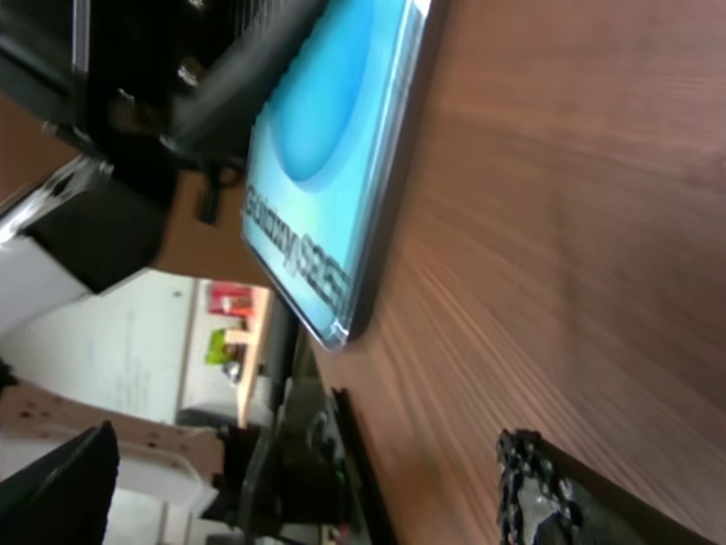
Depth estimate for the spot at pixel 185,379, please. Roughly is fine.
2.58 meters
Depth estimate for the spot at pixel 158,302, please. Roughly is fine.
2.43 meters
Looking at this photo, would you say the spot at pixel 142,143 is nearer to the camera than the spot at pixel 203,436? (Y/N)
Y
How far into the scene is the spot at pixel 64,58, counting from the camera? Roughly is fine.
0.19 meters
